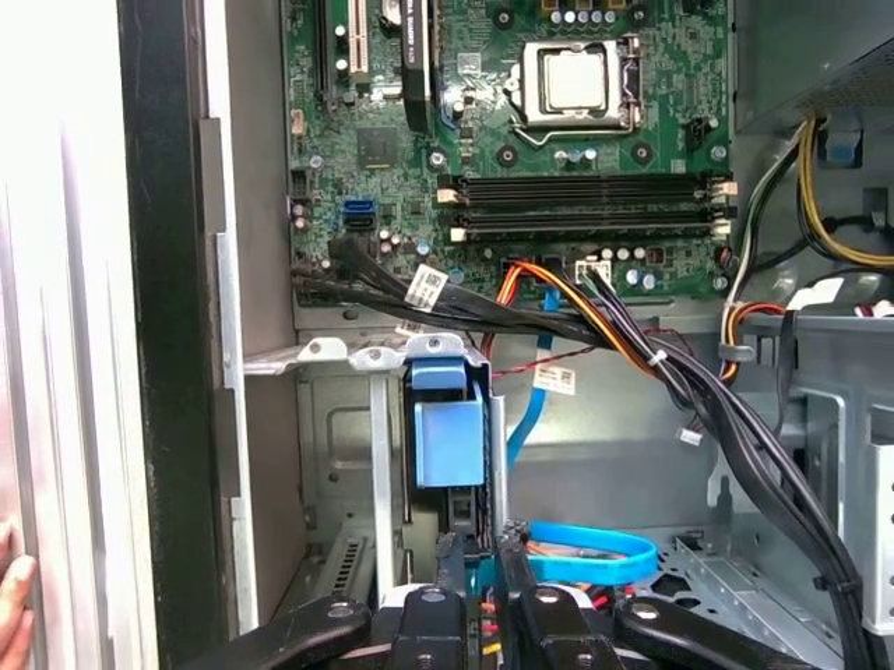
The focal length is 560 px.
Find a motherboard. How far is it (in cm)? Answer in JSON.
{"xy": [472, 136], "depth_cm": 30.3}
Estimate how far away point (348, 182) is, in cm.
30.2
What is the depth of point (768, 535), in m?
0.293
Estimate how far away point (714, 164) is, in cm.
30.6
